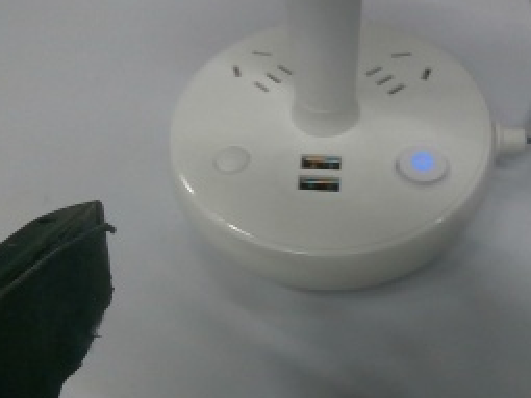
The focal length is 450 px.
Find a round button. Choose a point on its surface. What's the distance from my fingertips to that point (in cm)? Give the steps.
Where the fingertips would meet: at (318, 219), depth: about 11.2 cm
Round button: at (421, 165), depth: about 14.6 cm
Forward = object depth - fingertip depth = 14.6 - 11.2 = 3.4 cm
Right of the fingertips: about 3.6 cm
Down from the fingertips: about -1.5 cm
Distance = sqrt(forward^2 + right^2 + down^2) = sqrt(3.4^2 + 3.6^2 + (-1.5)^2) = 5.2 cm
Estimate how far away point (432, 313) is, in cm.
15.0
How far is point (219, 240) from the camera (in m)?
0.145
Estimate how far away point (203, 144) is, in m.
0.161
